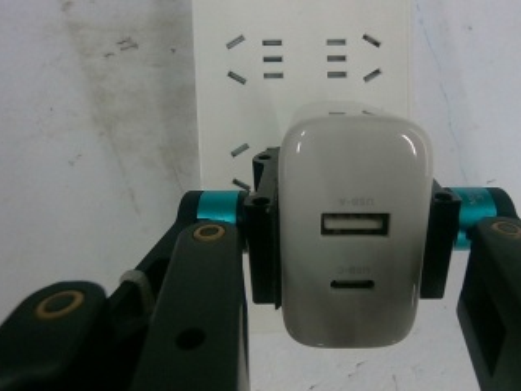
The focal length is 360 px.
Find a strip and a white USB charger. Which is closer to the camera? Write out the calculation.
Strip: pixel (303, 65), depth ≈ 14.0 cm
White USB charger: pixel (355, 233), depth ≈ 8.4 cm
Comparison: 8.4 < 14.0
Closer: white USB charger
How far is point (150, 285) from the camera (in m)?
0.073
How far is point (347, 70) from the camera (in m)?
0.141
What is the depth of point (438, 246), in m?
0.090
